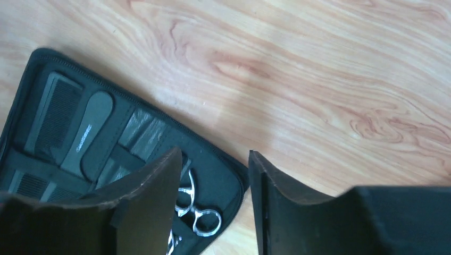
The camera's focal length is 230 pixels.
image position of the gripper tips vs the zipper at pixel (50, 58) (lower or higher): lower
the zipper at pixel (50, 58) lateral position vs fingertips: left by 13.3 cm
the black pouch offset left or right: left by 11.7 cm
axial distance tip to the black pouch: 4.3 cm
